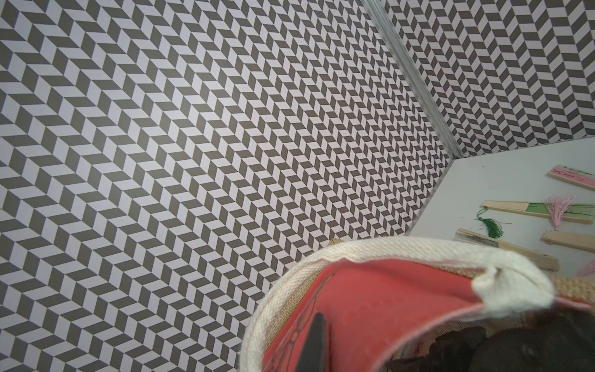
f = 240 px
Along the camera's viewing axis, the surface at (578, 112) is 496 millimeters out.
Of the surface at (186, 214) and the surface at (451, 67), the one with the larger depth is the surface at (451, 67).
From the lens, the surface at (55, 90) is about 419 millimeters away.
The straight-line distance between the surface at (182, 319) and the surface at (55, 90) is 434 millimeters.
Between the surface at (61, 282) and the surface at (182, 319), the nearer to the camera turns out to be the surface at (61, 282).
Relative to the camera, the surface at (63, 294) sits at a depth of 421 millimeters.
